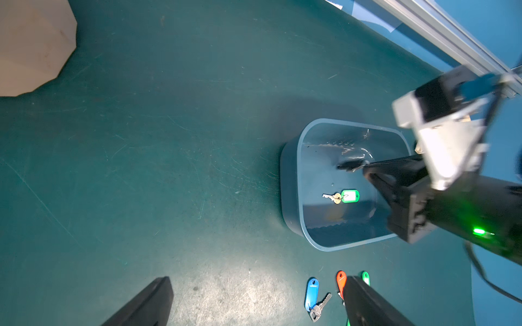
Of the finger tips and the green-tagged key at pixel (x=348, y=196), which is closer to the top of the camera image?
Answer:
the green-tagged key at pixel (x=348, y=196)
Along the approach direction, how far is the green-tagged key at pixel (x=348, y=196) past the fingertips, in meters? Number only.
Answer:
0.218
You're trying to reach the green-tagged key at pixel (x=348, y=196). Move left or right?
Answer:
right
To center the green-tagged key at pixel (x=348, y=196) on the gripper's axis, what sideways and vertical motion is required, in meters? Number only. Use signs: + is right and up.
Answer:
0.166, -0.101
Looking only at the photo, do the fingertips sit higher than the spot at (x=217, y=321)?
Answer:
yes
